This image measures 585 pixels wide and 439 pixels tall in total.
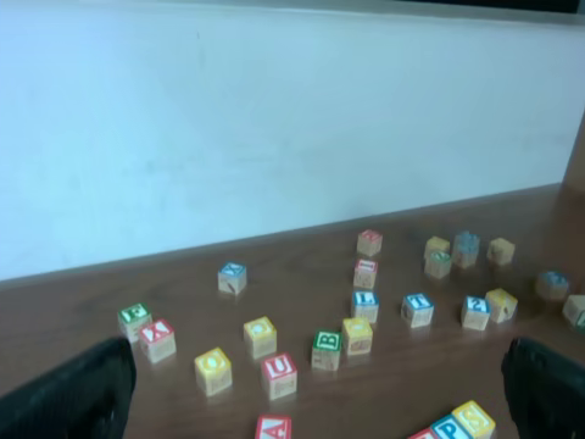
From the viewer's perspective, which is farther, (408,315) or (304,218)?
(304,218)

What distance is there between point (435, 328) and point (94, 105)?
1.741 ft

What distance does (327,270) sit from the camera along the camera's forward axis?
2.040 feet

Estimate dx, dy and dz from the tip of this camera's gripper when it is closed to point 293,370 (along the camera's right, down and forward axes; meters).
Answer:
(-0.004, 0.122, 0.315)

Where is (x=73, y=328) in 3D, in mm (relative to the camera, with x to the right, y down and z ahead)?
(-267, 134, 498)

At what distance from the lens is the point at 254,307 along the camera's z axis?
540 millimetres

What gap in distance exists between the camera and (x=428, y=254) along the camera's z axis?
0.641 meters

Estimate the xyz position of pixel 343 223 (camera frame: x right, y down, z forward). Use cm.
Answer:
(9.8, 0.8, 75.5)

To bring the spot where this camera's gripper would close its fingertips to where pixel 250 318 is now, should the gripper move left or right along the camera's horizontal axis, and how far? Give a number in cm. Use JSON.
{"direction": "left", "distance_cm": 5.9}

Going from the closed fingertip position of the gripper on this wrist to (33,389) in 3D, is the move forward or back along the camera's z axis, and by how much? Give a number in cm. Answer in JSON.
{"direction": "back", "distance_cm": 2.2}

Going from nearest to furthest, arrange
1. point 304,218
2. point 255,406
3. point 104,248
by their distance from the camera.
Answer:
point 255,406
point 104,248
point 304,218

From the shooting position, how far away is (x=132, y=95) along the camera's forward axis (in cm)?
53.6

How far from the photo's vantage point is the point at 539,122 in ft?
2.796

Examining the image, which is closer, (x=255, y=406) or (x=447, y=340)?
(x=255, y=406)

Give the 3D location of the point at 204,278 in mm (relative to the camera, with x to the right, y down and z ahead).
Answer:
(-129, 87, 593)

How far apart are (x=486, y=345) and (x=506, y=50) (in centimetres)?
56.7

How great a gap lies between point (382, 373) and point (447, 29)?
57.5 cm

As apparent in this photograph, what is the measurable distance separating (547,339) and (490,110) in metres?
0.481

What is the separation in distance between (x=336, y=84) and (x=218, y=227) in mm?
303

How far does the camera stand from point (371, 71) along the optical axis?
647 millimetres

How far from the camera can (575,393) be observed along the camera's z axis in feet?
0.211

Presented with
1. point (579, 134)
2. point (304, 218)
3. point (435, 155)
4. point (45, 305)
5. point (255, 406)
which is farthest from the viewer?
point (579, 134)

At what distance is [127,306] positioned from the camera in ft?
1.755

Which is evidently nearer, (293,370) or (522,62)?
(293,370)

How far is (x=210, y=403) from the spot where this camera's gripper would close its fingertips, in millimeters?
361

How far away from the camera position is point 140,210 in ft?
1.997

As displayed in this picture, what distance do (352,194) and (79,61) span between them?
1.546 ft
